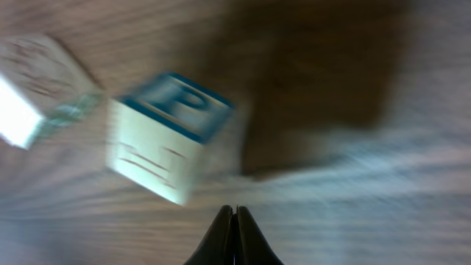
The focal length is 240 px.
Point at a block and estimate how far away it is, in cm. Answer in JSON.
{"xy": [169, 117], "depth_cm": 7.1}
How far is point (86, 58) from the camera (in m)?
0.103
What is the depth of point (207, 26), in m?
0.080
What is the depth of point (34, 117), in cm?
8.6
